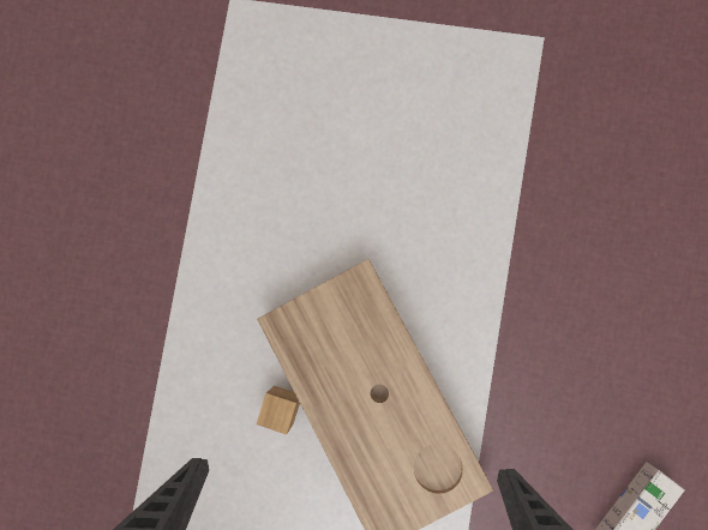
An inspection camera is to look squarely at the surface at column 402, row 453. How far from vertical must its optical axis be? roughly 0°
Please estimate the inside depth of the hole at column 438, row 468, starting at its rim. roughly 0.5 cm
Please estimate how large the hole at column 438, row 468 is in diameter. roughly 3.8 cm
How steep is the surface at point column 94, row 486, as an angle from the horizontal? roughly 0°
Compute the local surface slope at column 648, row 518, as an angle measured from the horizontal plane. roughly 0°
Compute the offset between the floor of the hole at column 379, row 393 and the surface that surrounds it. roughly 1.3 cm
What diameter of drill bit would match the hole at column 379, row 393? roughly 1.5 cm
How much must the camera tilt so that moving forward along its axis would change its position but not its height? roughly 85°
